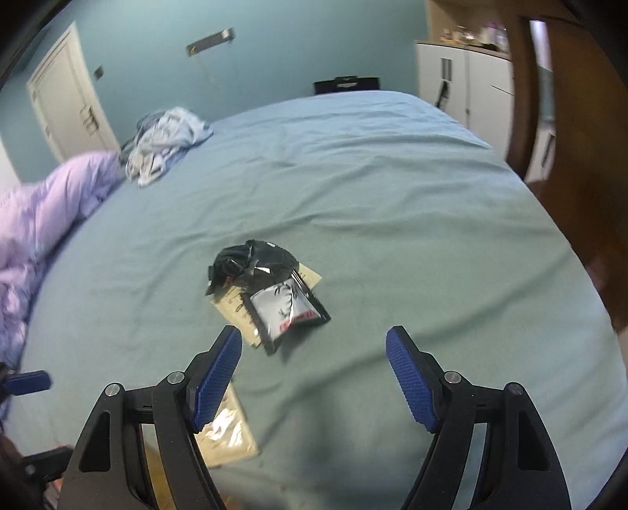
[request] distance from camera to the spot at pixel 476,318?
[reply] The estimated depth of the spot at pixel 476,318 from the camera is 179 mm.
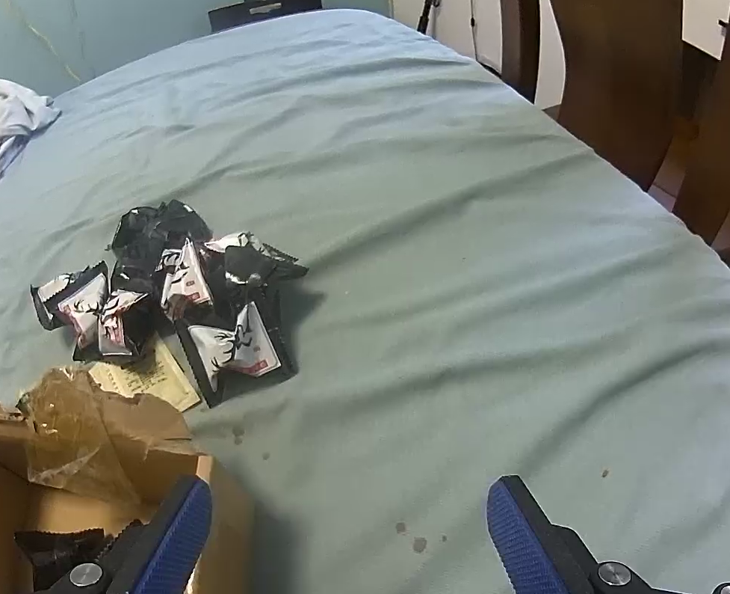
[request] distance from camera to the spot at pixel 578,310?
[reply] The estimated depth of the spot at pixel 578,310 from the camera is 295 mm.
